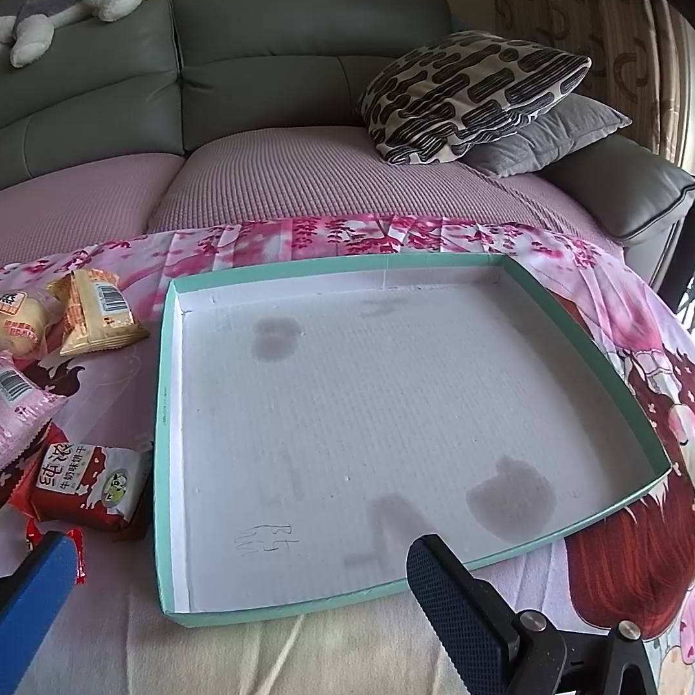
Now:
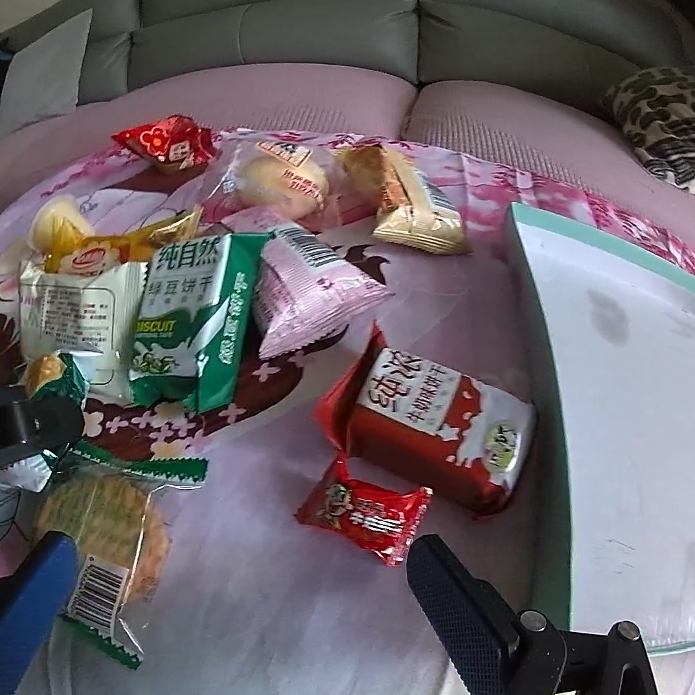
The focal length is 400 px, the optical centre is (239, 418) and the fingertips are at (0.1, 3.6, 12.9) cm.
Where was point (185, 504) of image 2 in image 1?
out of view
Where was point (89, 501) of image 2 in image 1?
out of view
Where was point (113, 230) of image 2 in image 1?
out of view
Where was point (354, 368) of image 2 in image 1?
[34, 465]
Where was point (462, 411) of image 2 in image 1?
[92, 472]
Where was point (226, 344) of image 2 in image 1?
out of view
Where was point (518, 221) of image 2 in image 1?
[179, 295]
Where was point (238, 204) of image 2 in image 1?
out of view
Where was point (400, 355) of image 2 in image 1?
[60, 446]
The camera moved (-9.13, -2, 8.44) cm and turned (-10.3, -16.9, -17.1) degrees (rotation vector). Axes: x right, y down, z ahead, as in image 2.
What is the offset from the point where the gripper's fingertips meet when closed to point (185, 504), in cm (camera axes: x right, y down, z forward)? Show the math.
Match in image 1: out of view, so can't triangulate
Estimated depth ~ 14.8 cm
Right of the camera = (x - centre x) * depth / focal length = (185 - 239) * 14.8 / 400 = -2.0 cm
Down from the camera = (y - centre y) * depth / focal length = (504 - 418) * 14.8 / 400 = 3.2 cm
Offset = (right, down, depth) - fingertips = (-2.0, 3.2, 14.8) - (0.1, 3.6, 12.9) = (-2.1, -0.4, 1.9) cm
Is that point where the fingertips would close? no
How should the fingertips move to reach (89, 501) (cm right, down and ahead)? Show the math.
Match in image 1: out of view, so can't triangulate
Estimated depth ~ 13.2 cm
Right of the camera ~ -5.3 cm
Down from the camera ~ 2.9 cm
Offset = (right, down, depth) - fingertips = (-5.3, 2.9, 13.2) - (0.1, 3.6, 12.9) = (-5.4, -0.7, 0.3) cm
Is that point where the fingertips would close? no
